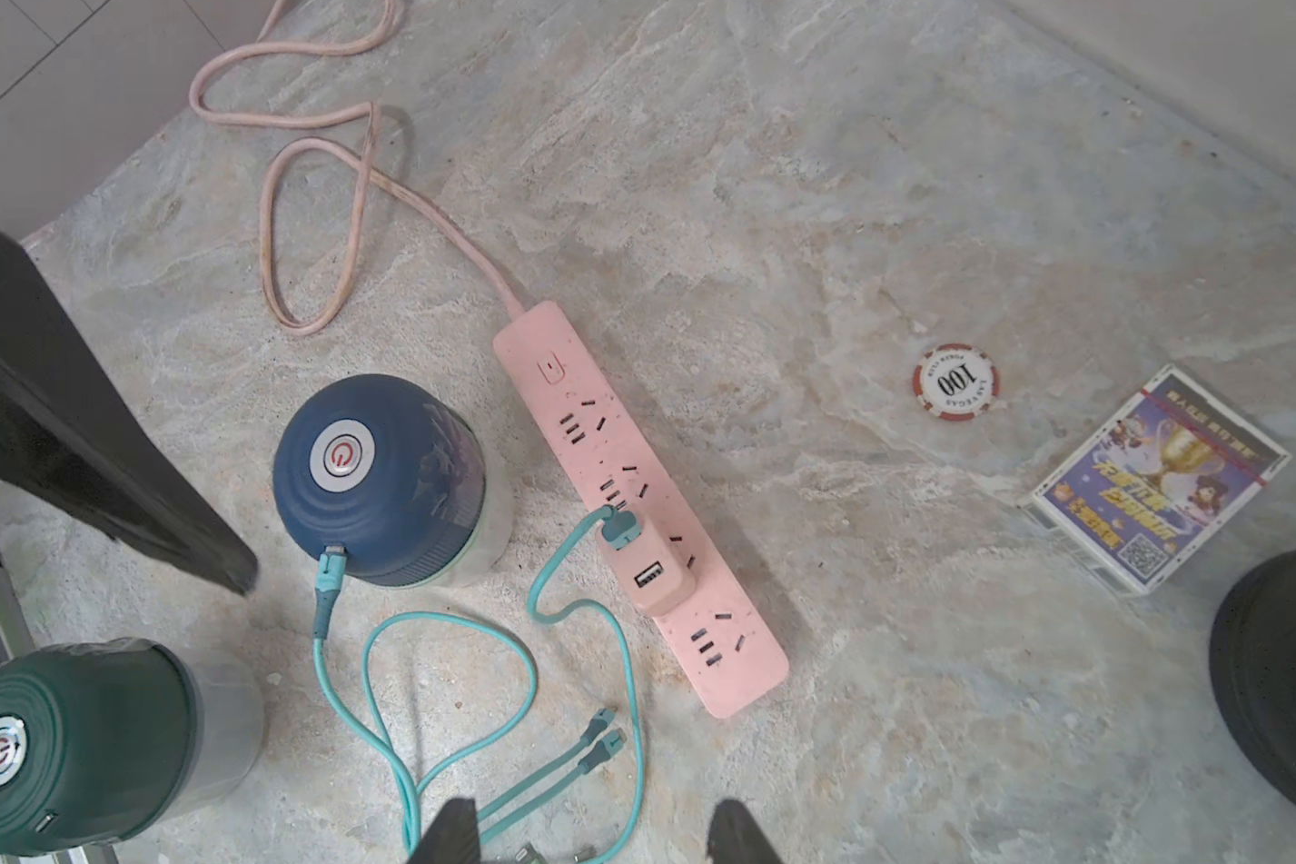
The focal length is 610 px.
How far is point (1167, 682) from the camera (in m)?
0.278
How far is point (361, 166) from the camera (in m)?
0.417
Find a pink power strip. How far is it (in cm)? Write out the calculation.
Location: (723, 643)
Endpoints: (520, 318), (756, 698)
Size in pixels = sqrt((756 - 520)^2 + (698 - 318)^2) = 447 px
Physical size: about 23.0 cm
Depth = focal length * physical size / size in pixels = 610 * 23.0 / 447 = 31.4 cm
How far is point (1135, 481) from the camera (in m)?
0.283
